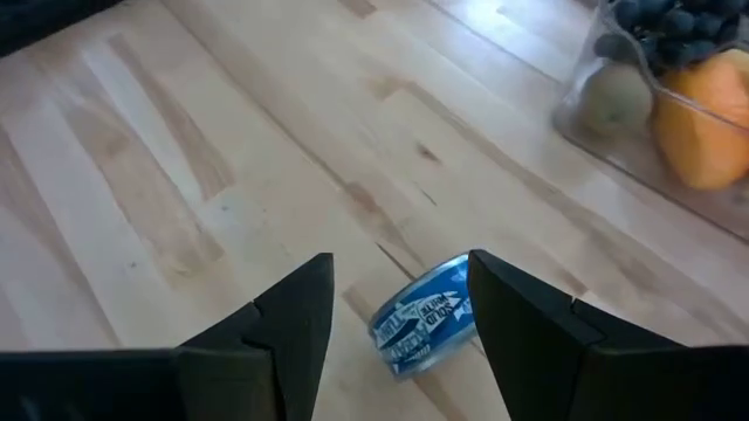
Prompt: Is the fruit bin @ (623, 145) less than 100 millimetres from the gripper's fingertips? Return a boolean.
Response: False

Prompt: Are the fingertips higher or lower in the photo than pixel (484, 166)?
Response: Lower

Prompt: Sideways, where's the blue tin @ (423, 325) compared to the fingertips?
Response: Right by 13 millimetres

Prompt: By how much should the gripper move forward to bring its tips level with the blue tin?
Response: 50 millimetres

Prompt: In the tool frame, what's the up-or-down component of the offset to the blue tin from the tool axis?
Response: Down by 58 millimetres

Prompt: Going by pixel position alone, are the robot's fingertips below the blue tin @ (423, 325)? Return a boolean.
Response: False

